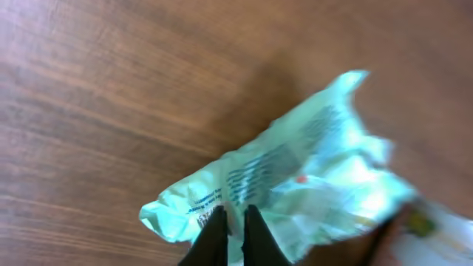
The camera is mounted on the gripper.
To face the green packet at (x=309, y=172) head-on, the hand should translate 0.032 meters to the right and 0.012 meters up.
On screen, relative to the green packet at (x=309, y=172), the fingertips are lower.
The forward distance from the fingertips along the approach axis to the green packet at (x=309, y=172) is 0.015 meters.
